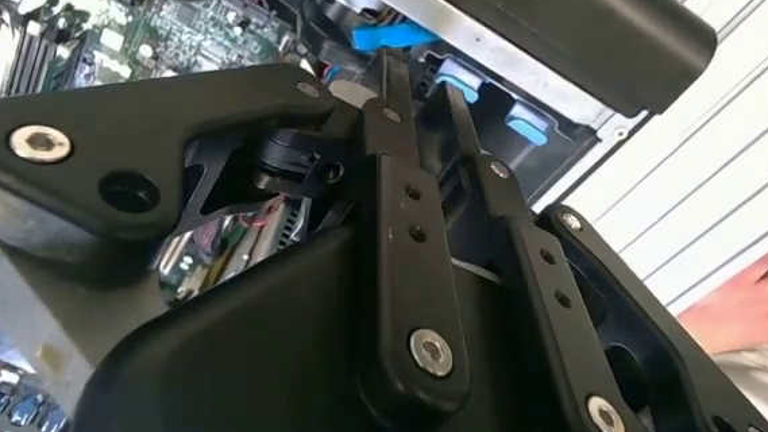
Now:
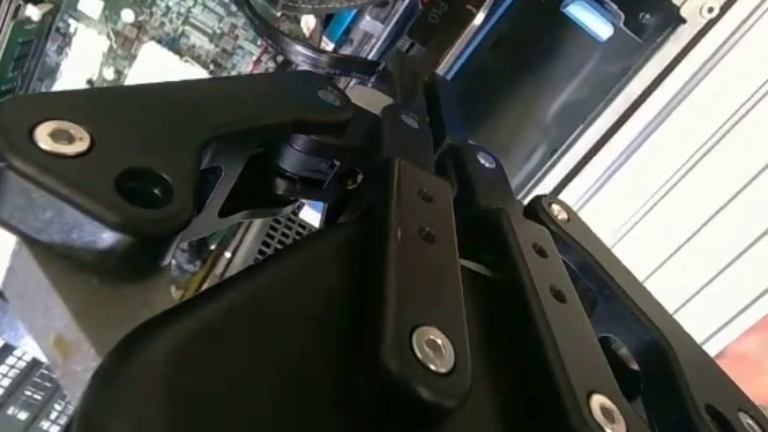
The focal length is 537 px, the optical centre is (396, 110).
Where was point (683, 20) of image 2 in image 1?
[599, 140]
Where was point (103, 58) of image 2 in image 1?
hidden
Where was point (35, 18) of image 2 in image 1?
[65, 56]
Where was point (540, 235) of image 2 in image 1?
on the gripper
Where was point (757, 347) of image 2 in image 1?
[719, 301]
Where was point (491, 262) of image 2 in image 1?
on the gripper
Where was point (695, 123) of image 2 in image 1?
[658, 133]
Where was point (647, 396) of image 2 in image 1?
on the gripper
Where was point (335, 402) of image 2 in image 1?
on the gripper
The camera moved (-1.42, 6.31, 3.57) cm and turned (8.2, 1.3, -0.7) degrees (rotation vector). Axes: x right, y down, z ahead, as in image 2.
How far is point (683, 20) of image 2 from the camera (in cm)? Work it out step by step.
Match in image 1: (599, 140)
Lens distortion: small
Without the rotation = (599, 140) rotated by (-8.2, -1.3, 0.7) degrees = (588, 220)
Parallax in y = 220 − 20 = 200 px
Pixels from centre = 220 − 110 = 110 px
Depth = (focal length × move down − pixels from centre × move ahead) ÷ parallax = (537 × 6.31 − 110 × 3.57) ÷ 200 = (3388.47 − 392.7) ÷ 200 = 2995.77 ÷ 200 = 15.0 cm
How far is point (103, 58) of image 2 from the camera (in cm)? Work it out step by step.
Match in image 1: hidden, so can't triangulate
Depth by eye ≈ 32.4 cm
